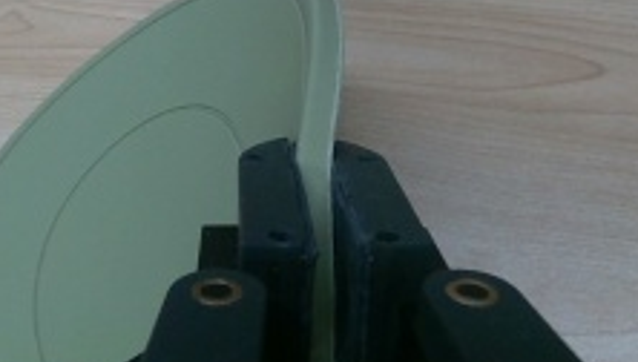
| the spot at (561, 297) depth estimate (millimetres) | 164 |
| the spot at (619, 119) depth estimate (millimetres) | 178 |
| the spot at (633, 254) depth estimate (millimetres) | 166 |
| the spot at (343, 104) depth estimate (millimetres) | 191 |
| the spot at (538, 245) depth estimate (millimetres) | 169 |
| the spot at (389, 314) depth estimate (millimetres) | 78 |
